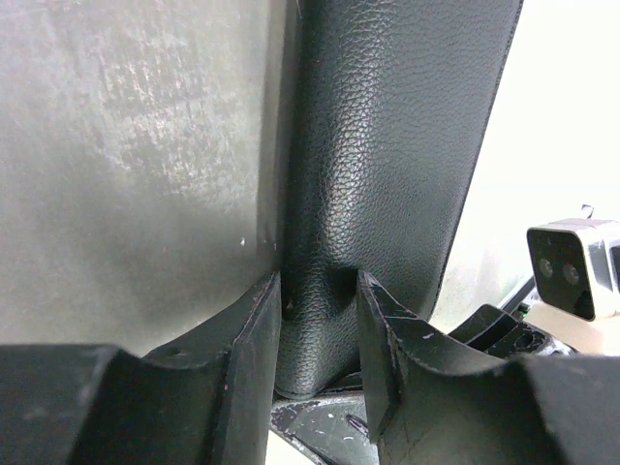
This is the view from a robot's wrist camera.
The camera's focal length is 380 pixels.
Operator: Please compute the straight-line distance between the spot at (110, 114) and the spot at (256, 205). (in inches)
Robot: About 2.1 inches.
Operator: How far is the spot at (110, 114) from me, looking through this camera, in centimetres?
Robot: 9.3 centimetres or so.
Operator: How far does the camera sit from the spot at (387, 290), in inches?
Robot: Its depth is about 6.6 inches.
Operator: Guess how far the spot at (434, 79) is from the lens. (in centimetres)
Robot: Around 13.9 centimetres.
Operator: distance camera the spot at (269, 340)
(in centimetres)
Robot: Roughly 11.1 centimetres.
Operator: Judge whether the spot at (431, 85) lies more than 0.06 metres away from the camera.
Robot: Yep.
